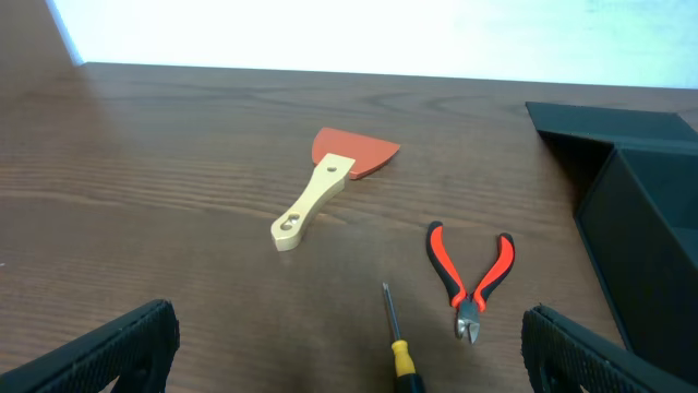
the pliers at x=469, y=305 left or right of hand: right
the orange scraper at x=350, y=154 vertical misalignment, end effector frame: 56 mm down
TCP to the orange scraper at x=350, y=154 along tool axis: 297 mm
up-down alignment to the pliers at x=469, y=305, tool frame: 108 mm down
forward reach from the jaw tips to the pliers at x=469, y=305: 123 mm
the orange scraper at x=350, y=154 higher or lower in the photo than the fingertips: higher
